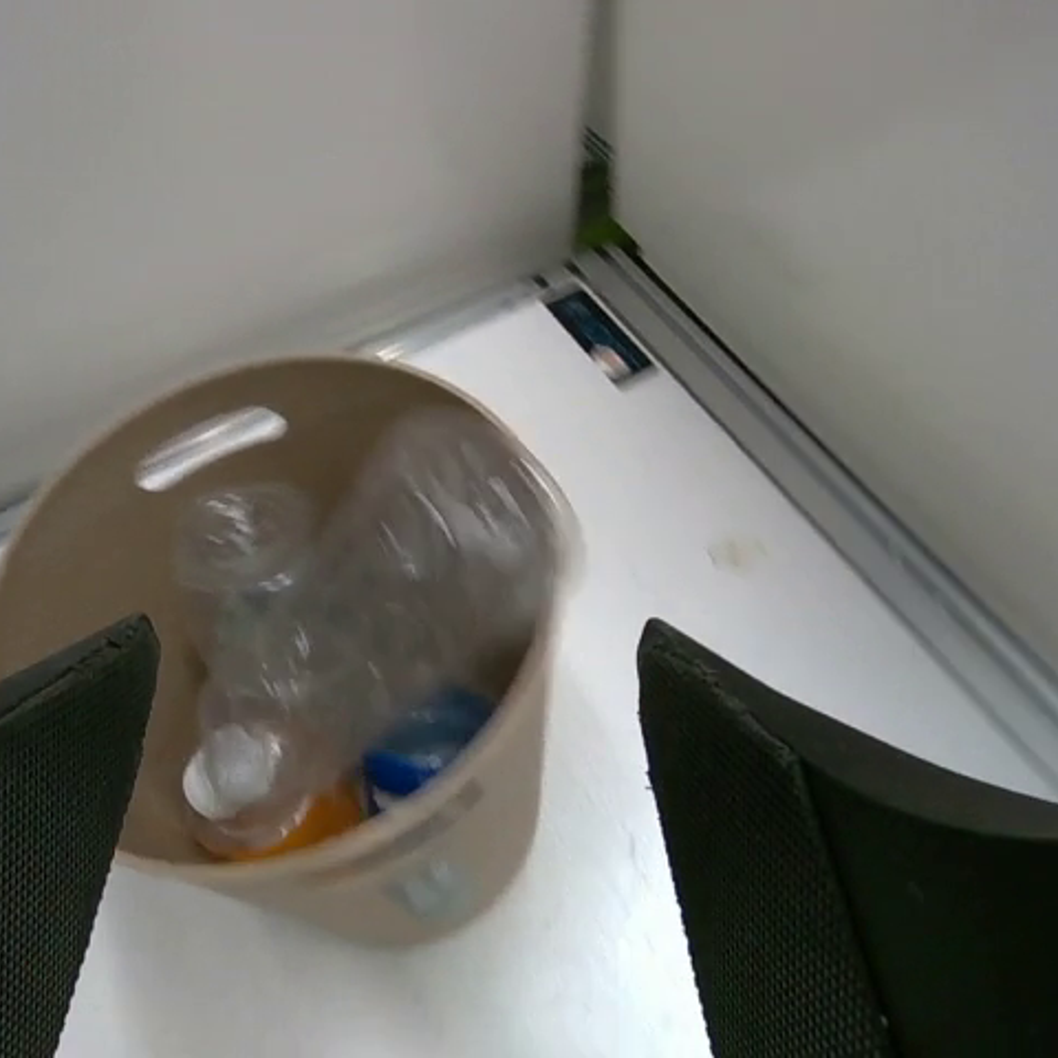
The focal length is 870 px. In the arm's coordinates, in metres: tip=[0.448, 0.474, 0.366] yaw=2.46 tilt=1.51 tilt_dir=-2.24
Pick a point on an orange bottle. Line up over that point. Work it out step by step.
Orange bottle: at (303, 823)
Where the gripper would land: (511, 976)
Error right in the image ≈ -0.067 m
Error up in the image ≈ 0.028 m
Image right, in the arm's axes = (cos(yaw), sin(yaw)) = (cos(2.46), sin(2.46)) = (-0.777, 0.630)
Image up, in the arm's axes = (-sin(yaw), cos(yaw)) = (-0.630, -0.777)
Move = error right × image right + error up × image up = -0.067 × (-0.777, 0.630) + 0.028 × (-0.630, -0.777) = (0.034, -0.064) m
Target = tip + move = (0.448, 0.474) + (0.034, -0.064) = (0.482, 0.410) m
Length of the move = √(0.034² + (-0.064)²) = 0.072 m
Already lined up (within 0.02 m)? 0.072 ≥ 0.02, so no
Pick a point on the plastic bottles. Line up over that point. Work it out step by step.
Plastic bottles: at (389, 578)
Where the gripper would land: (511, 976)
Error right in the image ≈ -0.032 m
Error up in the image ≈ 0.116 m
Image right, in the arm's axes = (cos(yaw), sin(yaw)) = (cos(2.46), sin(2.46)) = (-0.777, 0.630)
Image up, in the arm's axes = (-sin(yaw), cos(yaw)) = (-0.630, -0.777)
Move = error right × image right + error up × image up = -0.032 × (-0.777, 0.630) + 0.116 × (-0.630, -0.777) = (-0.048, -0.110) m
Target = tip + move = (0.448, 0.474) + (-0.048, -0.110) = (0.400, 0.364) m
Length of the move = √((-0.048)² + (-0.110)²) = 0.120 m
Already lined up (within 0.02 m)? 0.120 ≥ 0.02, so no
